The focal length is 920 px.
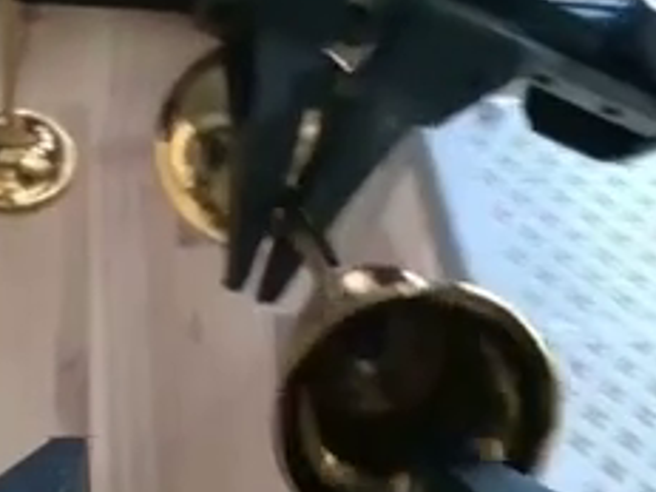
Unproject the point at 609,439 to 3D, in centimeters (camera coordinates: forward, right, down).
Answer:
(27.3, 7.8, 5.5)

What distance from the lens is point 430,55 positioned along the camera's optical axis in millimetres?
220

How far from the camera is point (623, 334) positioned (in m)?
0.30

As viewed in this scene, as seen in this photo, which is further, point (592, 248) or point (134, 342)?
point (134, 342)

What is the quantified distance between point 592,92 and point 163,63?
13.65 inches

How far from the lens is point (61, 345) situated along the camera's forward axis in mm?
414

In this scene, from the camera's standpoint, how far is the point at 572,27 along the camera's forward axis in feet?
0.78

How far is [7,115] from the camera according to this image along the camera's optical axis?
443mm

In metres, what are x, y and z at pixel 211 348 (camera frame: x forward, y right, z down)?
(0.436, -0.057, 0.049)

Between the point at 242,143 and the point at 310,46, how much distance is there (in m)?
0.03

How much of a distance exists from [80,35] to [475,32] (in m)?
0.38

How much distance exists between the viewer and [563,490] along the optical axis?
10.20 inches

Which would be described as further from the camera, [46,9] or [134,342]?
[46,9]

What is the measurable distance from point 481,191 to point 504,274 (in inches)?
1.31

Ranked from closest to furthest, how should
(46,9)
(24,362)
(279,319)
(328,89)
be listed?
1. (328,89)
2. (24,362)
3. (279,319)
4. (46,9)

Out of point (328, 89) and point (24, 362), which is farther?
point (24, 362)

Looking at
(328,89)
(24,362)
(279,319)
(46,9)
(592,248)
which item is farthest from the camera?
(46,9)

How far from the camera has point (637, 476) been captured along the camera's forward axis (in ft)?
0.88

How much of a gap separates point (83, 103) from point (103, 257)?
0.11m

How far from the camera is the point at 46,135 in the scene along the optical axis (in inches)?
18.77

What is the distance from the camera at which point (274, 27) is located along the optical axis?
0.21 metres

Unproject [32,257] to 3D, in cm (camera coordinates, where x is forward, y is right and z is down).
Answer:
(43.9, -14.6, 0.5)

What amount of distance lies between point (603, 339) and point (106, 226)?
10.29 inches
